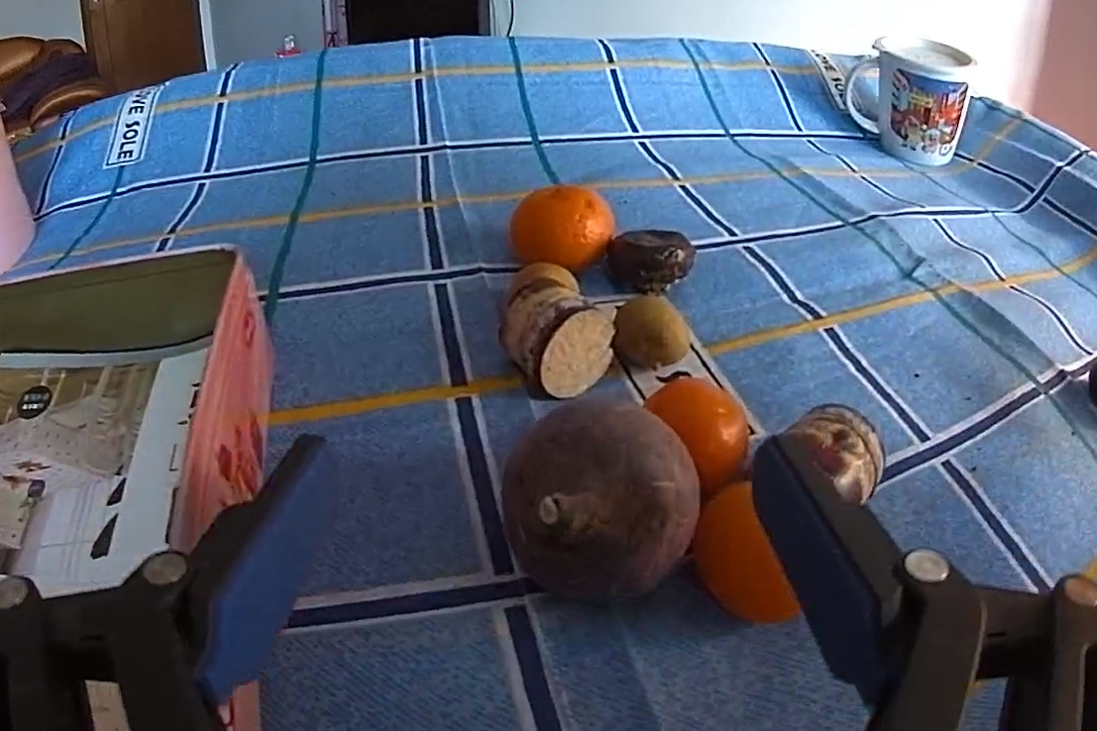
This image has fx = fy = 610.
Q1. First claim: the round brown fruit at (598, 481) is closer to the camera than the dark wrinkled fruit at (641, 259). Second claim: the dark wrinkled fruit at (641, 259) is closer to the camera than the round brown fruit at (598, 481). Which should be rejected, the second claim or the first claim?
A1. The second claim.

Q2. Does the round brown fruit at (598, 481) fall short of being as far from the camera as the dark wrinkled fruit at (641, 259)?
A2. Yes.

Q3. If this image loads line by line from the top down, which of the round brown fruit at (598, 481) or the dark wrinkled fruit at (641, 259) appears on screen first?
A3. The dark wrinkled fruit.

